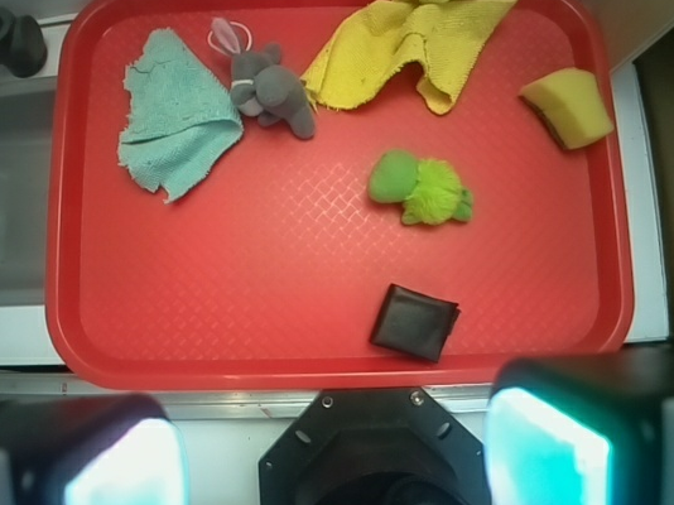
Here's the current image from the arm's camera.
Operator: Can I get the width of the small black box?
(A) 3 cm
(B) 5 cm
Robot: (B) 5 cm
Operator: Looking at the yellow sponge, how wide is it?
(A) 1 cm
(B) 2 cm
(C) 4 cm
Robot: (C) 4 cm
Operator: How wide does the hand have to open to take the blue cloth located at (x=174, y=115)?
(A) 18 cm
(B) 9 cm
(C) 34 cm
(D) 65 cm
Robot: (B) 9 cm
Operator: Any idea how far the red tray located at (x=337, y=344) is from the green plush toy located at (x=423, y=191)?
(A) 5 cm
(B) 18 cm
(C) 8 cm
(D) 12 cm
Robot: (D) 12 cm
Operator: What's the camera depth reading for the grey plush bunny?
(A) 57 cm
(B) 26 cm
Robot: (B) 26 cm
